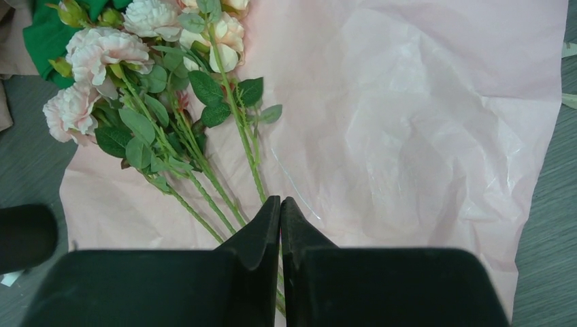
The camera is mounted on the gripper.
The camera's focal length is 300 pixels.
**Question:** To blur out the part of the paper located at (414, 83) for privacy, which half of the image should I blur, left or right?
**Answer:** right

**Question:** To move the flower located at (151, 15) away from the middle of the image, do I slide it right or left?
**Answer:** left

